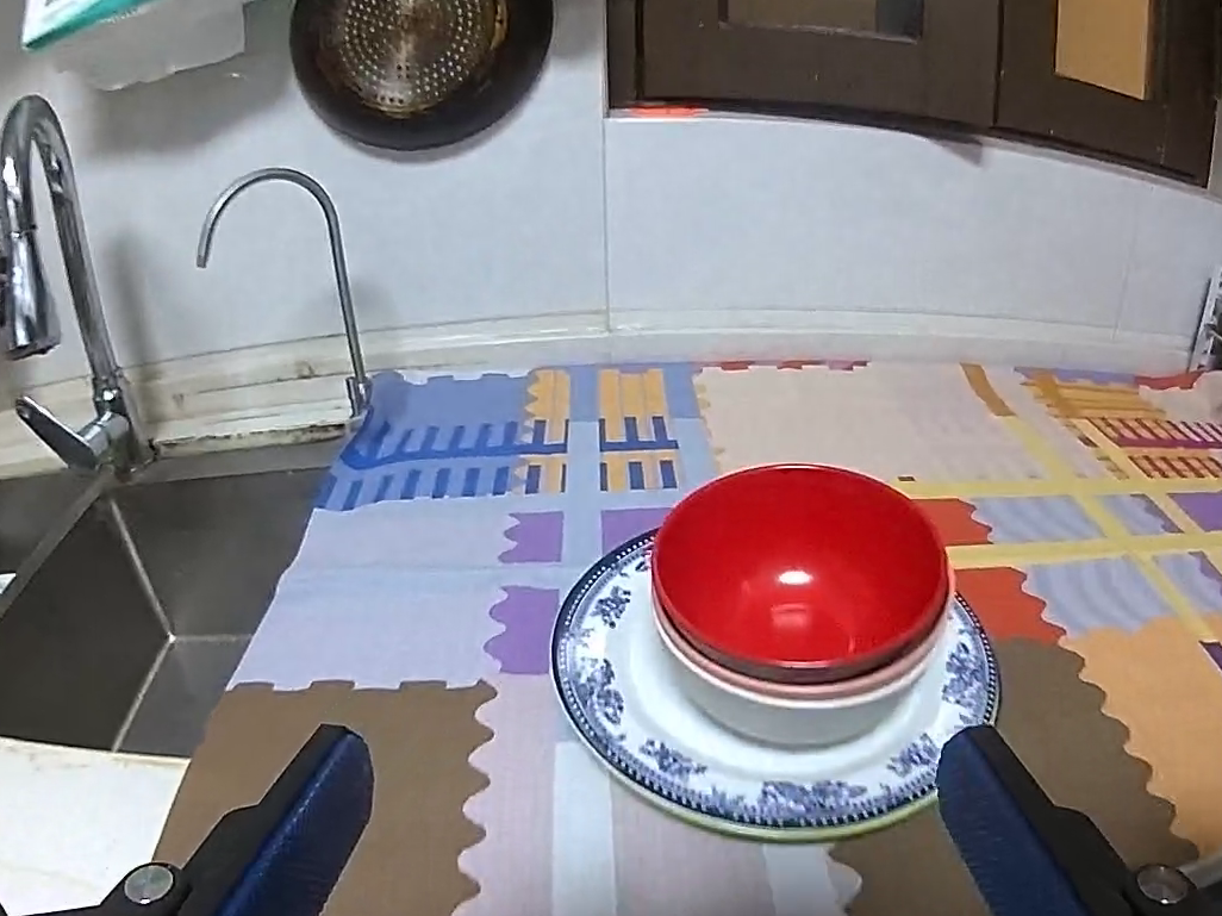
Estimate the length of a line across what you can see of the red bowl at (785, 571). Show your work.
Real size ≈ 11.8 cm
Edge pixels: (653, 574), (948, 574)
Apparent size = 948 - 653 = 295 px
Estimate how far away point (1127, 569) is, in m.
0.422
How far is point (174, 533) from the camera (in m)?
0.587
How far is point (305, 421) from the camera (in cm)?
61.6
